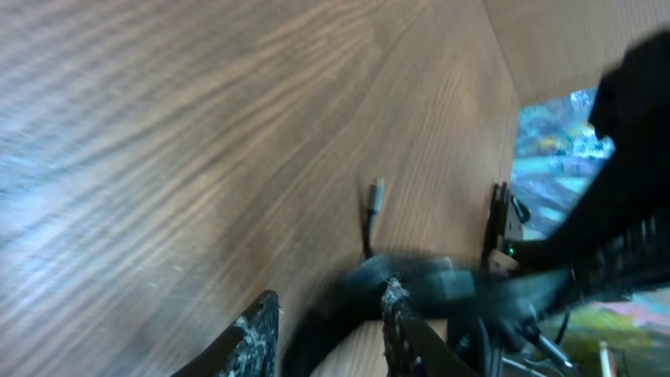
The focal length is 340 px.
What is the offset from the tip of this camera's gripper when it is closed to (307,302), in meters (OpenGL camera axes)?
(-0.018, -0.040, -0.126)

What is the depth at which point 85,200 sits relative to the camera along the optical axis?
0.465 ft

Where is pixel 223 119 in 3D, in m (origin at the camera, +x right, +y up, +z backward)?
(-0.066, 0.041, -0.199)

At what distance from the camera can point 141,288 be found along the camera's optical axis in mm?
151

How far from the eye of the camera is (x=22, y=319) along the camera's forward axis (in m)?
0.121

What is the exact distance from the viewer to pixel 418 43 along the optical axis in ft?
1.421

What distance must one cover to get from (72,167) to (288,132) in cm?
12.6

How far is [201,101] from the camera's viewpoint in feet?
0.625

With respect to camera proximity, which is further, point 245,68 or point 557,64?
point 557,64

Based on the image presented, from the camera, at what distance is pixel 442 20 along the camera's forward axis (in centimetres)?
52.4

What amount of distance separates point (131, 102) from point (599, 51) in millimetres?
912

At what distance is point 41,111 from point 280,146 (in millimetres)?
123

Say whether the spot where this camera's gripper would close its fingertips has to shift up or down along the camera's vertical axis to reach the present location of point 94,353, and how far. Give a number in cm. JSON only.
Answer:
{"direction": "down", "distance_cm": 3.2}

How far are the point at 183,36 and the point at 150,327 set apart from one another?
15.3cm

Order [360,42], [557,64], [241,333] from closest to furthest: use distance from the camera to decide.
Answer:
1. [241,333]
2. [360,42]
3. [557,64]

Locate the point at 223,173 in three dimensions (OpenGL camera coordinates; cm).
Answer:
(-6.4, 0.9, -19.3)

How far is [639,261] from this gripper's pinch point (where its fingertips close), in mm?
99

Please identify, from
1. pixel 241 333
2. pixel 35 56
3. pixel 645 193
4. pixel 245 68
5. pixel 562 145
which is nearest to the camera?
pixel 241 333

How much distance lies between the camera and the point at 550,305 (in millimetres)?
120

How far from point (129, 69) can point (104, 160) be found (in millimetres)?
48

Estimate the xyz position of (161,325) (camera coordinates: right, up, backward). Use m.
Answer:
(-0.080, -0.062, -0.155)

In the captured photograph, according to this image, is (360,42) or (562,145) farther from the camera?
(562,145)

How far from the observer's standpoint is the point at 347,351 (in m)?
0.240

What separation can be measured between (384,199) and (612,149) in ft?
0.661

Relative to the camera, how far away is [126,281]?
14.7 centimetres

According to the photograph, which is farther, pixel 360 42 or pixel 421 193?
pixel 421 193

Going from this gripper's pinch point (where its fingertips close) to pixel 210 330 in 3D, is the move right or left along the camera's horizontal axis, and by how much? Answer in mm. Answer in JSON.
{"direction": "left", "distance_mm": 62}
